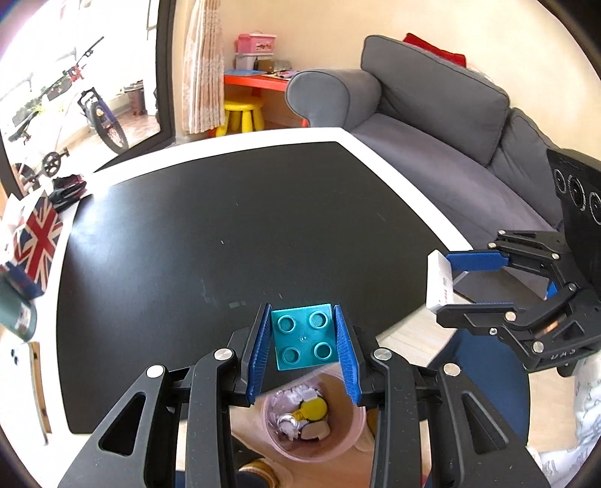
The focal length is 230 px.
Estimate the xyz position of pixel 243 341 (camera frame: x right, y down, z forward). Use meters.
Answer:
(-0.025, 0.036, 0.090)

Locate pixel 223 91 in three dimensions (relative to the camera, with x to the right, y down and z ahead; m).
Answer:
(-0.464, -0.952, 1.038)

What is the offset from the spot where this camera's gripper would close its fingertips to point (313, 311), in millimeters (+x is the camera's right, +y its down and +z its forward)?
(6, -7, -18)

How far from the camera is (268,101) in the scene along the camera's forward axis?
1.437 meters

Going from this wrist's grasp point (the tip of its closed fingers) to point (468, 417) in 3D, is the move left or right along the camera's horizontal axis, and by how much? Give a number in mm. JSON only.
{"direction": "right", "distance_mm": 54}

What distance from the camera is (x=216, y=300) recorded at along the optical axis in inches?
9.67

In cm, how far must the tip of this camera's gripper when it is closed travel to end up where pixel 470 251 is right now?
14.3

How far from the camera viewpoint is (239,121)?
1296 mm

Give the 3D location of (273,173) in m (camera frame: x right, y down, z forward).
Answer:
(-0.056, -0.153, 0.414)

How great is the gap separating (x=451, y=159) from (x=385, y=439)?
995mm

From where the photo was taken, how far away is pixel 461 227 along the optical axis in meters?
0.621

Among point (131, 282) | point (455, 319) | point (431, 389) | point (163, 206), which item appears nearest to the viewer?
point (431, 389)

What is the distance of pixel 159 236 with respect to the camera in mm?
286

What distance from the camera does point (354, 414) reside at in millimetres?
408

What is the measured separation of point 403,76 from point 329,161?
2.667ft

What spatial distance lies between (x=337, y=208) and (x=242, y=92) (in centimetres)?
152.2

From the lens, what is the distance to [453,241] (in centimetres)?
38.4

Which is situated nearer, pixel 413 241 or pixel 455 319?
pixel 455 319

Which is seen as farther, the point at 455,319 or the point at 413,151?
the point at 413,151

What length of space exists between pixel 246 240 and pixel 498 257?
0.944ft

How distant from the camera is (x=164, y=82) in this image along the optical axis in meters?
0.905

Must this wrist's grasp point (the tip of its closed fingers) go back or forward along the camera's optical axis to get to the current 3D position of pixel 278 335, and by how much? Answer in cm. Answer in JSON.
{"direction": "back", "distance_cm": 2.4}

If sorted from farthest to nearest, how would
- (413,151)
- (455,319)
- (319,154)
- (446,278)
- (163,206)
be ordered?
(413,151)
(319,154)
(163,206)
(446,278)
(455,319)

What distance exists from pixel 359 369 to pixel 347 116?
0.731m

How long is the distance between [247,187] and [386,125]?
73.3 cm

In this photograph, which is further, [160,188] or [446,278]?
[160,188]

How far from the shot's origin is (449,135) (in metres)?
0.848
